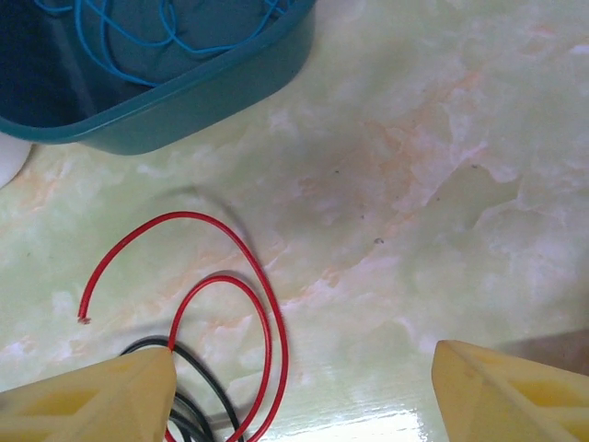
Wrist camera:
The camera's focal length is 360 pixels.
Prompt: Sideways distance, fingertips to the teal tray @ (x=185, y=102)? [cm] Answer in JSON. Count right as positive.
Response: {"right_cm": -4.8}

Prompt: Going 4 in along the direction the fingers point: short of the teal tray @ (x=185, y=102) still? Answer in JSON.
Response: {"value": false}

